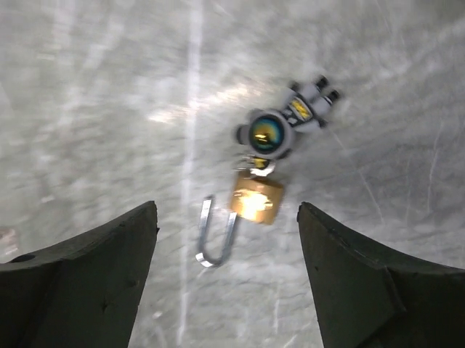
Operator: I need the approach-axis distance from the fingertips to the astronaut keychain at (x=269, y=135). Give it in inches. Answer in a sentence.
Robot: The gripper's remaining advance to be level with the astronaut keychain at (x=269, y=135) is 1.2 inches.
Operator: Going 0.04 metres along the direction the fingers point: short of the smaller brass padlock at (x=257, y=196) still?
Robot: no
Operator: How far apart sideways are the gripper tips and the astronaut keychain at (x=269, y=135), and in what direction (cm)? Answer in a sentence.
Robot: The side-to-side move that centers the gripper on the astronaut keychain at (x=269, y=135) is 2.2 centimetres to the right.
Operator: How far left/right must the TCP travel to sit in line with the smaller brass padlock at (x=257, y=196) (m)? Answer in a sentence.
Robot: The off-center distance of the smaller brass padlock at (x=257, y=196) from the gripper centerline is 0.017 metres to the right.
